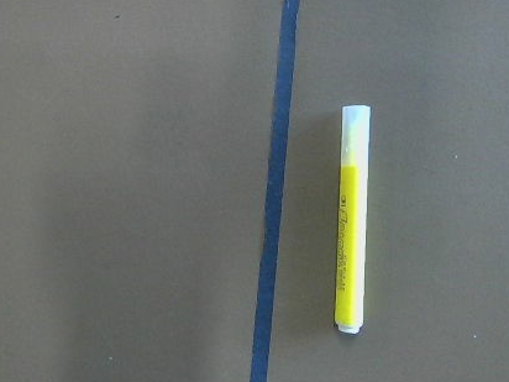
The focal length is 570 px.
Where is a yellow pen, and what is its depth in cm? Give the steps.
Position in the image: (356, 120)
Endpoints: (348, 333), (356, 105)
Size in the image = √((356 − 348)² + (333 − 105)²) = 228 px
Physical size ≈ 13.2 cm
Depth = focal length × physical size / size in the image = 570 × 13.2 / 228 = 33.0 cm
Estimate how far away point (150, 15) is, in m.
0.37
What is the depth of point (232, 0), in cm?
35.9
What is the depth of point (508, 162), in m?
0.33
